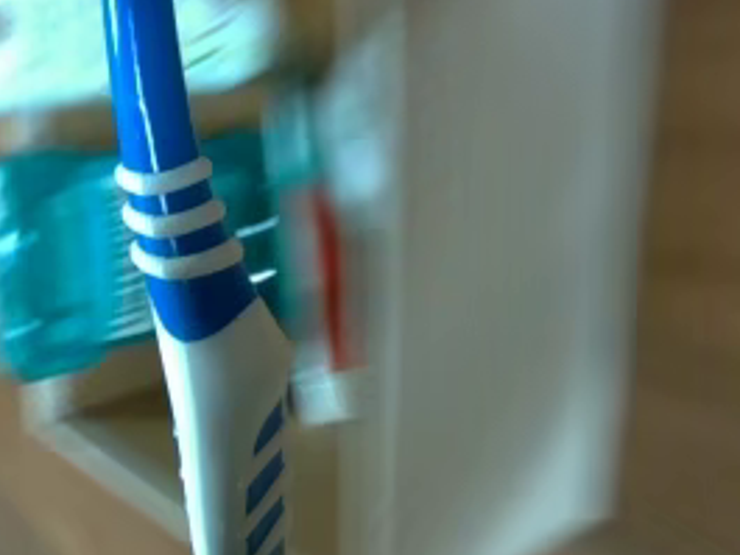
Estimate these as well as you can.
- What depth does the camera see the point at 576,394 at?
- It's roughly 27.7 centimetres from the lens.
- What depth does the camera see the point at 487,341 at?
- It's roughly 23.5 centimetres from the lens.
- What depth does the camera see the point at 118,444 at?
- It's roughly 32.5 centimetres from the lens.
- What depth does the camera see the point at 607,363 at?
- It's roughly 28.0 centimetres from the lens.
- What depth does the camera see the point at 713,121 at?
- It's roughly 24.5 centimetres from the lens.
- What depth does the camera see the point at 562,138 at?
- It's roughly 24.4 centimetres from the lens.
